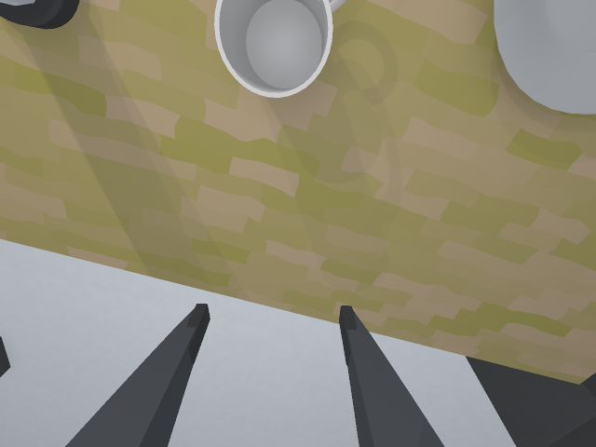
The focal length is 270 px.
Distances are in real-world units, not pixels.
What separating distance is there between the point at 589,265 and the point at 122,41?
594 mm

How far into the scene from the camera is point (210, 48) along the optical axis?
253 millimetres

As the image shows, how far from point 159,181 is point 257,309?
1.376m

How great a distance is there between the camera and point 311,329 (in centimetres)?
163.9

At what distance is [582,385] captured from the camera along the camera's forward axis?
76.3 centimetres

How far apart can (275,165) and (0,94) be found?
287mm

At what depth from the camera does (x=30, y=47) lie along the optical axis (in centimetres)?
25.7

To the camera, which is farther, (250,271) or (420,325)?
(420,325)

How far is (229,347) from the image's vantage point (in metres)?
1.743

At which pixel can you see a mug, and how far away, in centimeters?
(275, 42), 24.6 centimeters

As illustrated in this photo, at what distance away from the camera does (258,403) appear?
2.033 metres

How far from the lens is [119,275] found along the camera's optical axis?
1486 mm

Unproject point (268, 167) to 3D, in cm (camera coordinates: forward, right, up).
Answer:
(30.5, -3.3, 6.3)

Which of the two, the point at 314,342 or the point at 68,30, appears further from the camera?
the point at 314,342

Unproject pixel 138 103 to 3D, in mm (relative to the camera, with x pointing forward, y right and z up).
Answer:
(278, -163, 122)

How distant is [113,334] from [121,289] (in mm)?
418

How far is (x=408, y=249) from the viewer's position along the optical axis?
1.147ft

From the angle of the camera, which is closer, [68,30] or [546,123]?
[68,30]
